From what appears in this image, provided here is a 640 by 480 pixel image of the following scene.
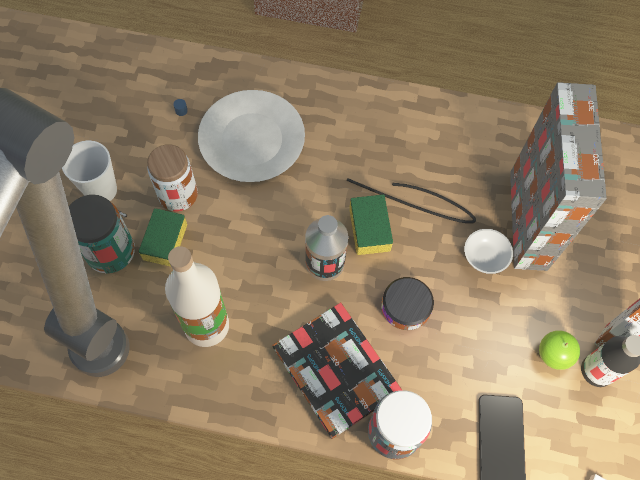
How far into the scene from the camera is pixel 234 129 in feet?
4.647

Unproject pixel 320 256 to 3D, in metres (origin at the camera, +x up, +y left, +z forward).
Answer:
(-0.026, -0.001, 1.206)

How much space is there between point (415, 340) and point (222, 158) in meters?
0.478

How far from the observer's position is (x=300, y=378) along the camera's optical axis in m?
1.215

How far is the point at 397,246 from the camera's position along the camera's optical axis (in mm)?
1333

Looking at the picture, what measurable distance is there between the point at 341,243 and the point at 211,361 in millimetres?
291

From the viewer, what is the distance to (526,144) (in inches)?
50.91

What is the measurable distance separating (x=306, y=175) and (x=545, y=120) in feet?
1.418

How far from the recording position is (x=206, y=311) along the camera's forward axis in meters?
1.102

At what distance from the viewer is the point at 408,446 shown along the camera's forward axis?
108.3 cm

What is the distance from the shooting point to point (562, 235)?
118.2 cm

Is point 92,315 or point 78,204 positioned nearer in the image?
point 92,315

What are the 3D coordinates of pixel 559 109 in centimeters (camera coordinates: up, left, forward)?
(19.3, -35.4, 111.9)

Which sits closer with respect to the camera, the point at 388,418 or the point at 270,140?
the point at 388,418

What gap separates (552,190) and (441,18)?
1.496 meters

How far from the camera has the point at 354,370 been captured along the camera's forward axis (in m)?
1.222

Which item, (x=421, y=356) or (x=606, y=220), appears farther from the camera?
(x=606, y=220)

